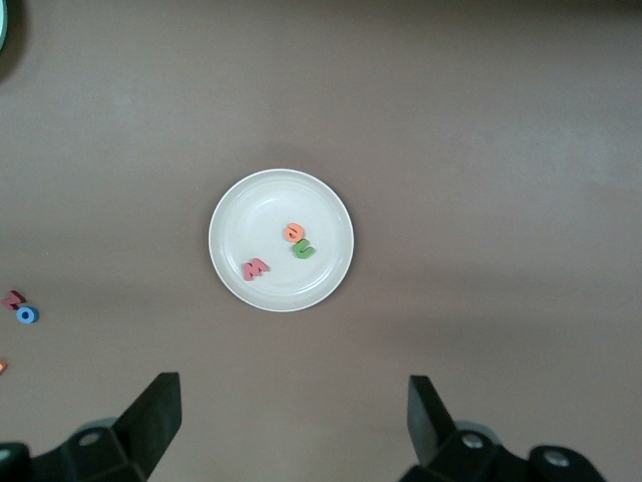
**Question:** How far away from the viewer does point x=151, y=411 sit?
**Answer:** 4.9 in.

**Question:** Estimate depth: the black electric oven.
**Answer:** Black electric oven not found.

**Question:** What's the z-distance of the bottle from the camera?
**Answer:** No bottle in this image.

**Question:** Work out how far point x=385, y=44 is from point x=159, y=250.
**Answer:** 16.7 in.

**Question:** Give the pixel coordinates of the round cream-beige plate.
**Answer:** x=331, y=266

